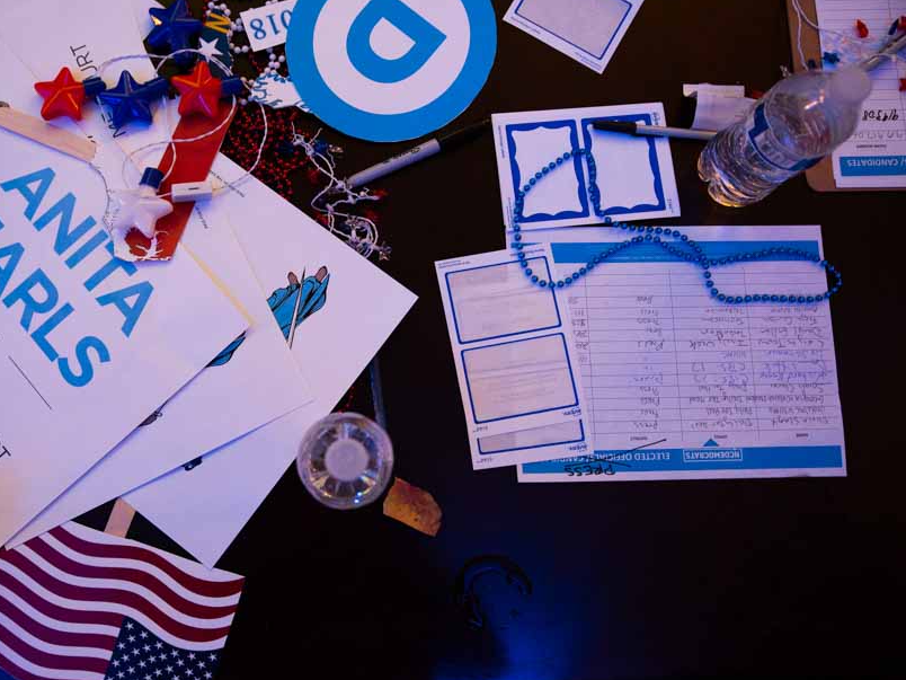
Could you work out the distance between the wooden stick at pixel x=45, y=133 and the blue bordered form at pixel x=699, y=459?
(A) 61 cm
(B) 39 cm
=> A
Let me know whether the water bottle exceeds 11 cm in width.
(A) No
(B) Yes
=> A
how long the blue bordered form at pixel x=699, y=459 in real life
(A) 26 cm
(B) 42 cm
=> A
